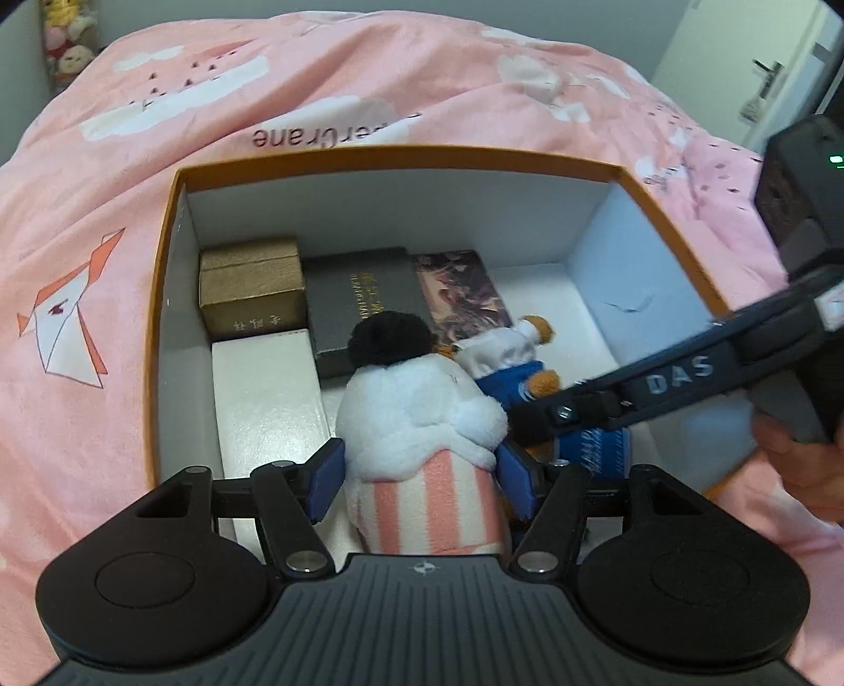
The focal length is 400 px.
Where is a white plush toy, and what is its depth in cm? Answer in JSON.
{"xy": [420, 429], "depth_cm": 13.3}
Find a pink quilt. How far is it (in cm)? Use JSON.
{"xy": [171, 96], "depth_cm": 29.4}
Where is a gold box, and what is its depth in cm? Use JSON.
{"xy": [250, 284], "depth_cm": 19.1}
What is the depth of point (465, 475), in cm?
12.5
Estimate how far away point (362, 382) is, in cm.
14.4
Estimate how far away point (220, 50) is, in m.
0.426
